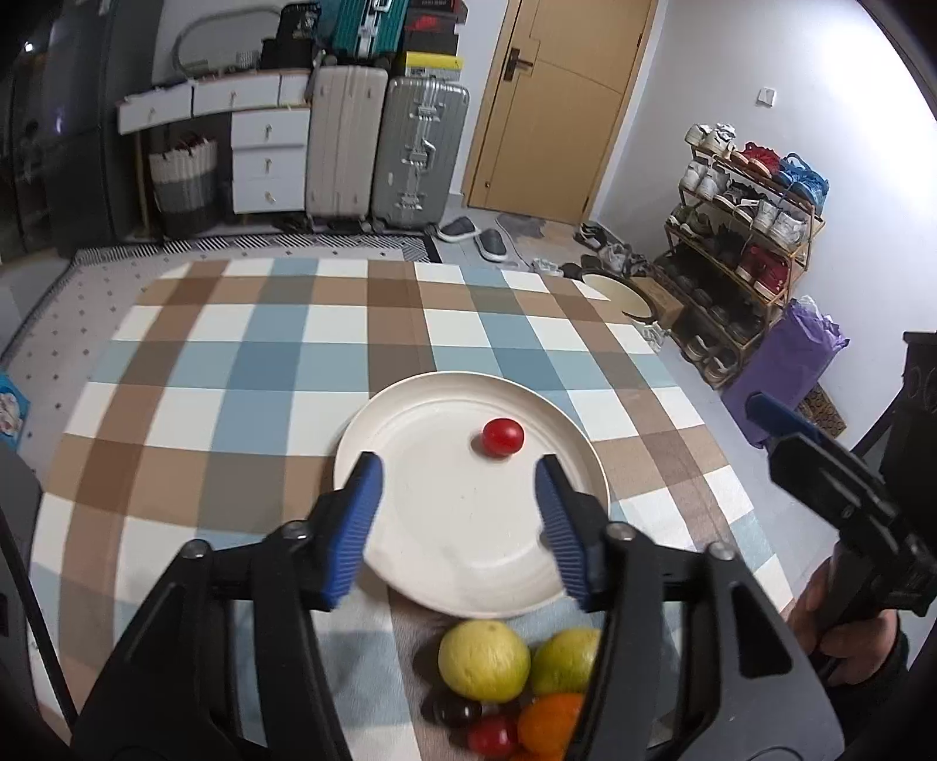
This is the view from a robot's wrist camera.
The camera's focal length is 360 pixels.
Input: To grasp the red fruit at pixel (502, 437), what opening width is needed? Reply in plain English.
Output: The breadth of the red fruit at pixel (502, 437) is about 3.2 centimetres.
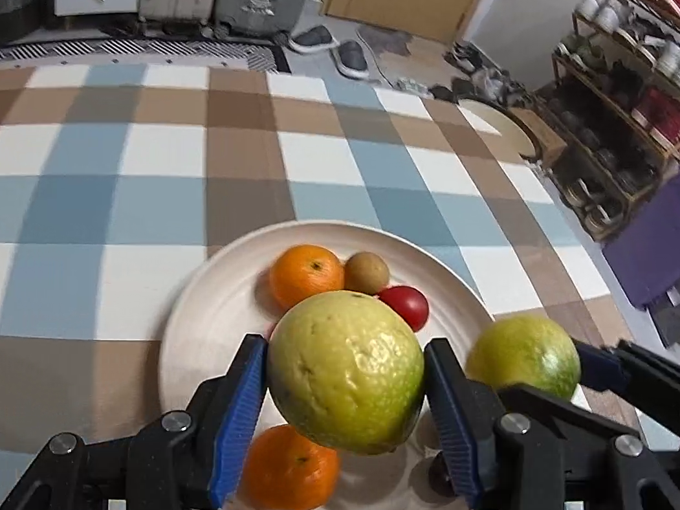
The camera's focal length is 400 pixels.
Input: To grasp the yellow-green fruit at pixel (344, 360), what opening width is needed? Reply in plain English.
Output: The breadth of the yellow-green fruit at pixel (344, 360) is about 4.3 centimetres.
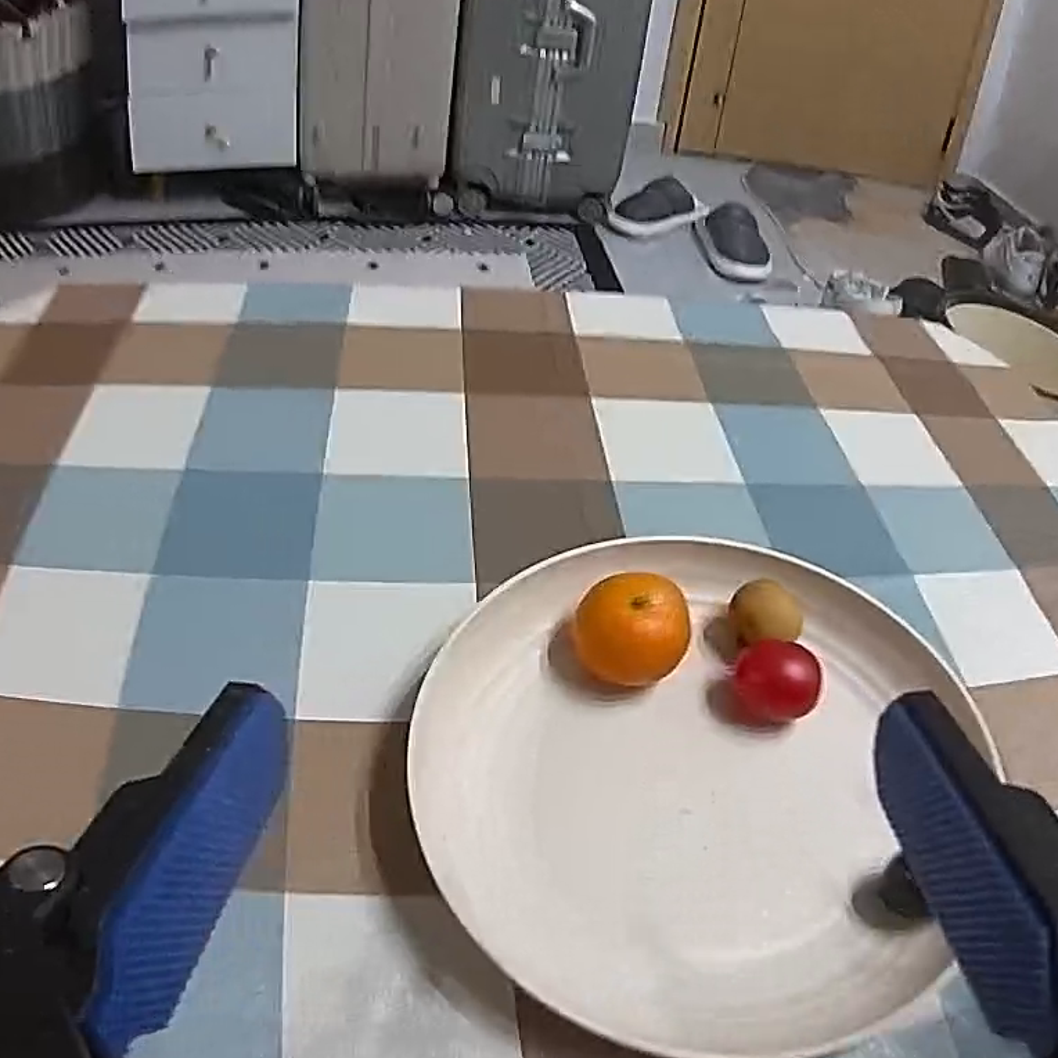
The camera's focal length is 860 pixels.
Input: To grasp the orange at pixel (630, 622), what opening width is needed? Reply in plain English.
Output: The breadth of the orange at pixel (630, 622) is about 4.0 centimetres.
